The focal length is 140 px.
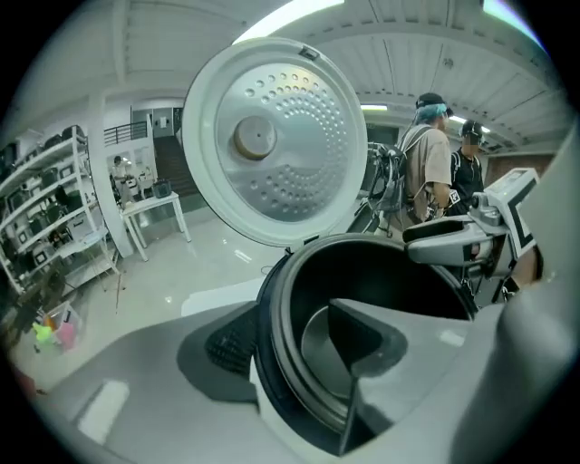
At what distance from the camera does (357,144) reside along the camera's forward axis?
0.643 feet

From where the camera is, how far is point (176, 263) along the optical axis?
1.462 m

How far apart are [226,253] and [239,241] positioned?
30.0 centimetres

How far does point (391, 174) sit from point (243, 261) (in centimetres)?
166.3

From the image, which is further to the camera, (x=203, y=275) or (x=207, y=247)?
(x=207, y=247)

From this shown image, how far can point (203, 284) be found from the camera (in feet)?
4.108

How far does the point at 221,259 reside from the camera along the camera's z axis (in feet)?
5.277

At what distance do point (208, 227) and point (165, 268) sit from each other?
1.134 m

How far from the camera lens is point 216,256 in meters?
1.648

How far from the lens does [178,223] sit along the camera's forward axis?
6.804ft

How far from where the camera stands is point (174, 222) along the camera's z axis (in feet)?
6.933

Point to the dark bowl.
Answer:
(390,272)

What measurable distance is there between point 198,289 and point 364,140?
163.6cm

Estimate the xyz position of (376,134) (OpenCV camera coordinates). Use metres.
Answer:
(2.610, -3.040, 3.239)

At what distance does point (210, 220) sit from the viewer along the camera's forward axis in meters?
2.548

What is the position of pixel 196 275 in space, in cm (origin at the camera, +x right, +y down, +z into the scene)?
(-107.8, 48.1, 133.6)
